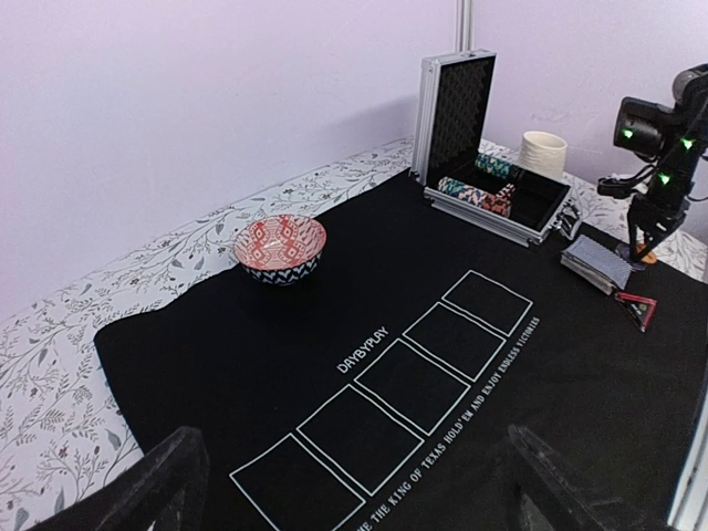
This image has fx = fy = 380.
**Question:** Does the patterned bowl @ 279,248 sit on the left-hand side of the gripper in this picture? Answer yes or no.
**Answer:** Yes.

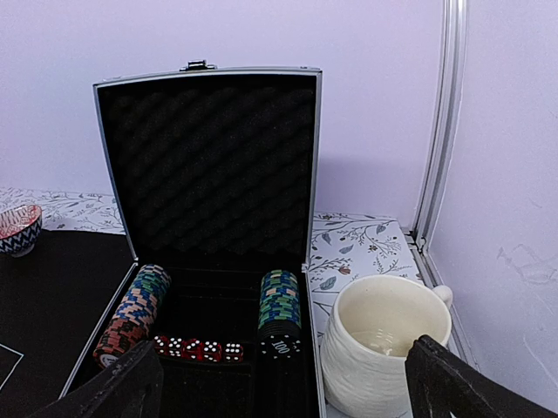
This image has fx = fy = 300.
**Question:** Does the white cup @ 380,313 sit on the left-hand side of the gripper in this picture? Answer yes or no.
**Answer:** No.

